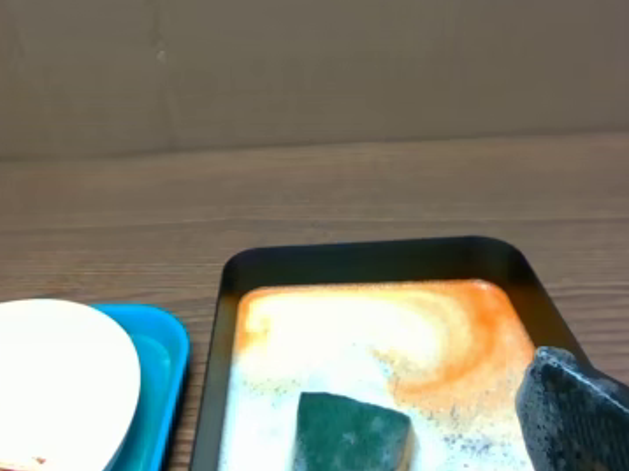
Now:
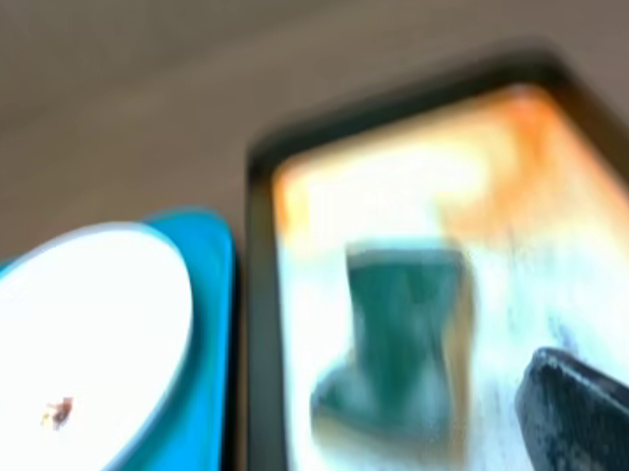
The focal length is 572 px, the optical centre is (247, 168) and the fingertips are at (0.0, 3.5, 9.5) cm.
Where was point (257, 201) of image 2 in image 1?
[223, 315]
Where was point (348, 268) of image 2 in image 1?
[300, 404]
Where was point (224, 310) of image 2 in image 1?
[168, 414]
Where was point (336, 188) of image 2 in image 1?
[299, 323]
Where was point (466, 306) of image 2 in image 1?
[403, 470]
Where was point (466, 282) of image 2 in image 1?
[408, 443]
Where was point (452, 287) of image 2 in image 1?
[395, 448]
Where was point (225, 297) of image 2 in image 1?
[172, 402]
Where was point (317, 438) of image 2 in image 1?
out of view
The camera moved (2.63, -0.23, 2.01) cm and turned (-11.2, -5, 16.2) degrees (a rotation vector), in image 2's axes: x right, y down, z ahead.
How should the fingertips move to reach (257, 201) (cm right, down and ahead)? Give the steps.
Match in image 1: (223, 315)
Lens distortion: small
With the camera's turn undone = (223, 315) rotated by (11.2, 5, -16.2) degrees = (298, 196)
Parallax in x = 298 - 257 = 41 px
Pixels from centre = 298 - 247 = 51 px
Depth = (focal length · move right - pixels from centre · move ahead) / parallax = (572 · 2.63 - 51 · 2.01) / 41 = (1504.36 - 102.51) / 41 = 1401.85 / 41 = 34.2 cm
Right of the camera = (x - centre x) · depth / focal length = (257 - 247) · 34.2 / 572 = 0.6 cm
Down from the camera = (y - centre y) · depth / focal length = (201 - 168) · 34.2 / 572 = 2.0 cm
Offset = (right, down, depth) - fingertips = (0.6, 2.0, 34.2) - (0.0, 3.5, 9.5) = (0.6, -1.5, 24.7) cm
If I closed now, would that point be between the fingertips? no
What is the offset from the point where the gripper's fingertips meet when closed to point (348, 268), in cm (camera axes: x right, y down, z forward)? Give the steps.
Match in image 1: (300, 404)
Lens distortion: small
With the camera's turn undone = (300, 404) rotated by (11.2, 5, -16.2) degrees = (392, 256)
Parallax in x = 392 - 348 = 44 px
Pixels from centre = 392 - 247 = 145 px
Depth = (focal length · move right - pixels from centre · move ahead) / parallax = (572 · 2.63 - 145 · 2.01) / 44 = (1504.36 - 291.45) / 44 = 1212.91 / 44 = 27.6 cm
Right of the camera = (x - centre x) · depth / focal length = (348 - 247) · 27.6 / 572 = 4.9 cm
Down from the camera = (y - centre y) · depth / focal length = (268 - 168) · 27.6 / 572 = 4.8 cm
Offset = (right, down, depth) - fingertips = (4.9, 4.8, 27.6) - (0.0, 3.5, 9.5) = (4.9, 1.3, 18.1) cm
If I closed now, would that point be between the fingertips? no
